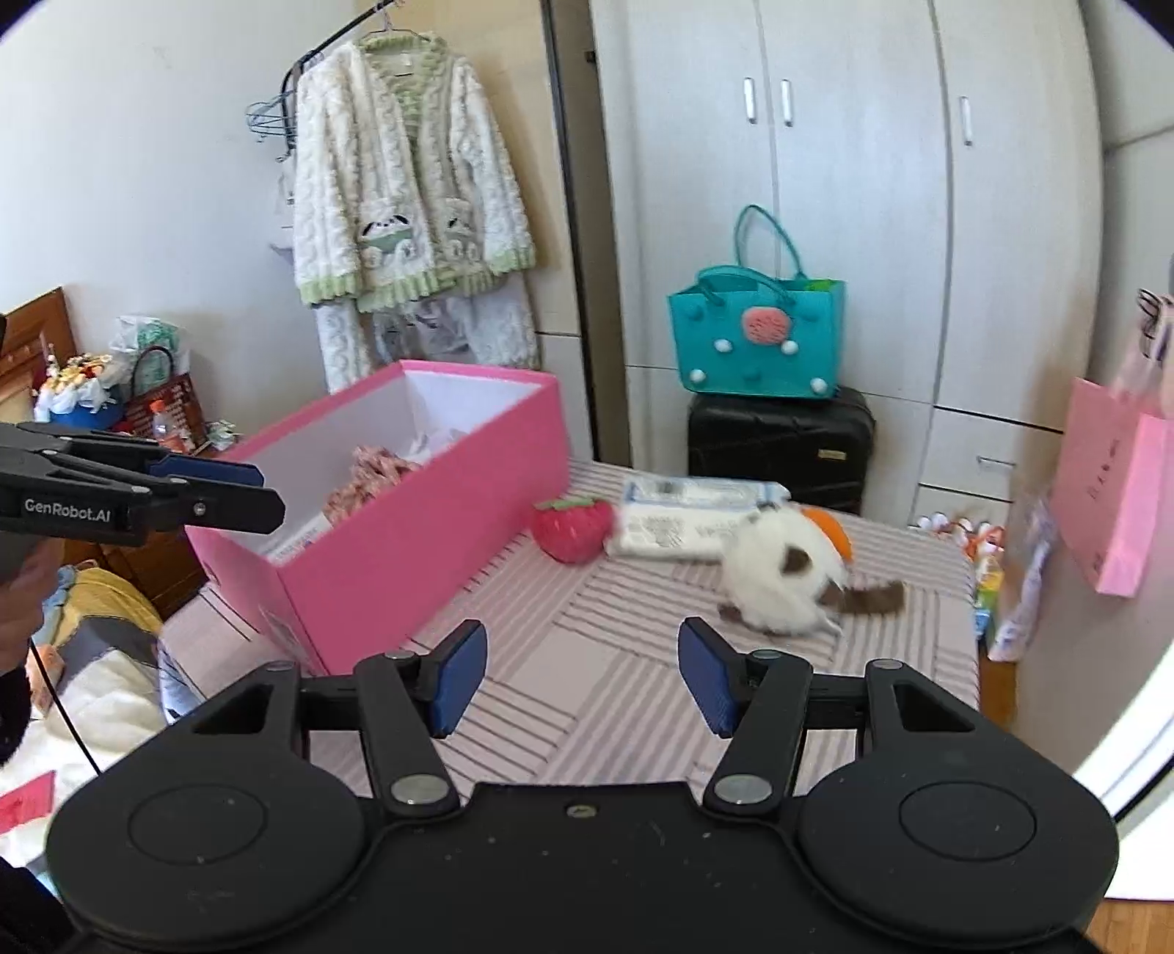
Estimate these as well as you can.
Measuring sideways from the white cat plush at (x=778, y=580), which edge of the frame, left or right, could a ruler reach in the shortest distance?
Right
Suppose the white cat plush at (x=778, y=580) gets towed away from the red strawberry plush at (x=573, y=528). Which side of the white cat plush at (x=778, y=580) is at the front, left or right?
Right
